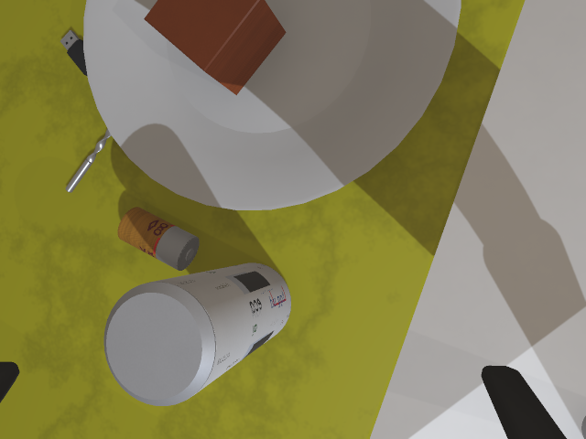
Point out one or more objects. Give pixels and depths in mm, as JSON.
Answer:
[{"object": "plug", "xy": [75, 49], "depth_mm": 365}, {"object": "can", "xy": [192, 329], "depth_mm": 202}, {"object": "battery", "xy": [158, 238], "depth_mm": 327}, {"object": "cube", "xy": [220, 35], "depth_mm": 284}, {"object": "plate", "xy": [287, 108], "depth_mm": 329}]

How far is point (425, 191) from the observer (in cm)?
30.9

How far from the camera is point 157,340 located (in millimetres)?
205

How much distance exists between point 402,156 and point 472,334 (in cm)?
77.5

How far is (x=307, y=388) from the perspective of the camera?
1.068ft

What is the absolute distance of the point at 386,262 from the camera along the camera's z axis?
0.314 m

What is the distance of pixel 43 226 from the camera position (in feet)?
1.245

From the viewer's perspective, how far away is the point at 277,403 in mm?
330

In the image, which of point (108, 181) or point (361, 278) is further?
point (108, 181)

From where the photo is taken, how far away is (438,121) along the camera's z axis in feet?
1.011

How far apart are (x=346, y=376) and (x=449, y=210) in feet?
0.412

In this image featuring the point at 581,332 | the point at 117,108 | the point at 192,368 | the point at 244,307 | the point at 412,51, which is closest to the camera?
the point at 192,368

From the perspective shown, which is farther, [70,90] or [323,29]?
[70,90]

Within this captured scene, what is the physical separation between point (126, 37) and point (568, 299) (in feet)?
3.015

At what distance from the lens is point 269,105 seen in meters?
0.332

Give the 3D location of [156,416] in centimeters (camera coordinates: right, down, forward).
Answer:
(-9.9, 14.2, 35.2)

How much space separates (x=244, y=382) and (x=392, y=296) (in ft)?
0.388

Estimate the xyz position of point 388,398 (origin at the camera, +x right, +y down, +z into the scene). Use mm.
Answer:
(199, 372, 1017)
